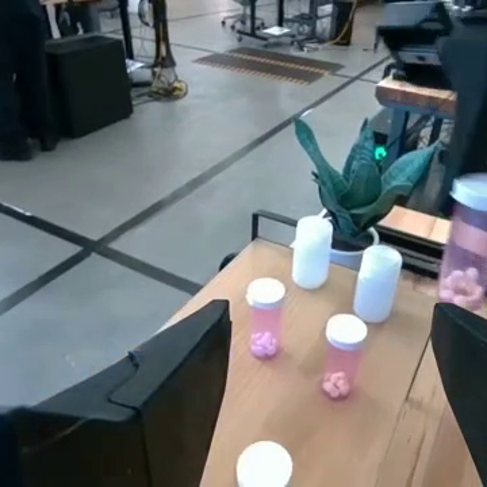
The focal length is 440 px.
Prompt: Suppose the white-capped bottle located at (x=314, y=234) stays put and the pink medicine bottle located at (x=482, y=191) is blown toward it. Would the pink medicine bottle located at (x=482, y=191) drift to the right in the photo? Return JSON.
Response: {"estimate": "no"}

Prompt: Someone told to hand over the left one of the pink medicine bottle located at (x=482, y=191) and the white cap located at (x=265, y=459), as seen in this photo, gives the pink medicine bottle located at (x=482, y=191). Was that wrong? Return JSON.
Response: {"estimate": "yes"}

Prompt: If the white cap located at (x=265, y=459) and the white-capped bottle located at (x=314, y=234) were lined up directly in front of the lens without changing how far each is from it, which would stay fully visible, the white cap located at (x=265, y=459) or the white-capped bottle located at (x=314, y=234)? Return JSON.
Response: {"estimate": "the white cap"}

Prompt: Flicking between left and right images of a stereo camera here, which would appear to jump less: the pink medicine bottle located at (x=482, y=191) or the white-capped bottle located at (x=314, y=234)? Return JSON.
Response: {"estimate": "the white-capped bottle"}

